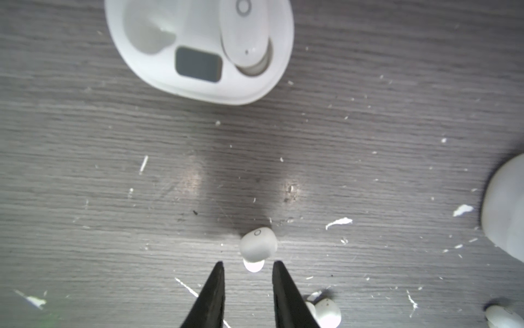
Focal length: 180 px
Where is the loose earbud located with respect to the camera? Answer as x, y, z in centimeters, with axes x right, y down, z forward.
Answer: (0.5, 4.2, 10.4)
